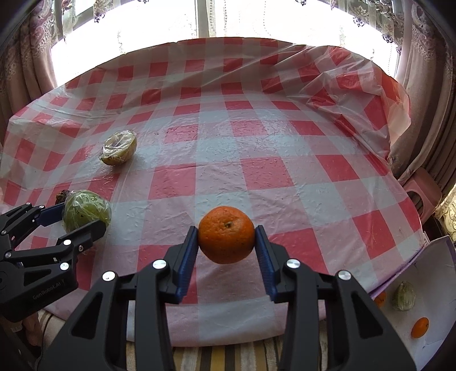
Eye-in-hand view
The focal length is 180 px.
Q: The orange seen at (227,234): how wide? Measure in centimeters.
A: Roughly 3.7 centimeters.
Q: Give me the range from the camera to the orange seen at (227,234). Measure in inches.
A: About 4.1 inches from the camera.
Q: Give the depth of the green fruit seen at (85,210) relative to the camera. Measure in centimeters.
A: It's roughly 12.3 centimeters from the lens.
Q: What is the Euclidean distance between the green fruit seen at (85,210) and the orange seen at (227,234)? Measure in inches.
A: I'd say 5.2 inches.
